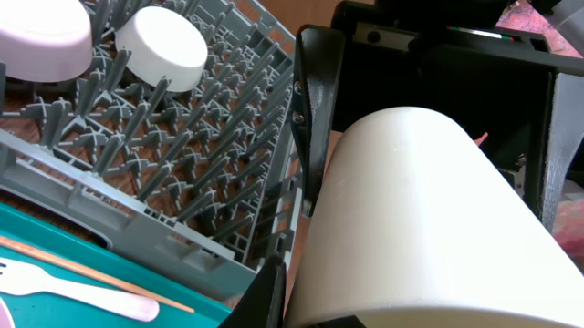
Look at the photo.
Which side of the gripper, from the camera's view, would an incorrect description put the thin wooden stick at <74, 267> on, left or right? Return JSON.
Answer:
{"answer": "right"}
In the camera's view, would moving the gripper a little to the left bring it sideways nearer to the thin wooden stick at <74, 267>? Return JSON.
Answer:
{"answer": "yes"}
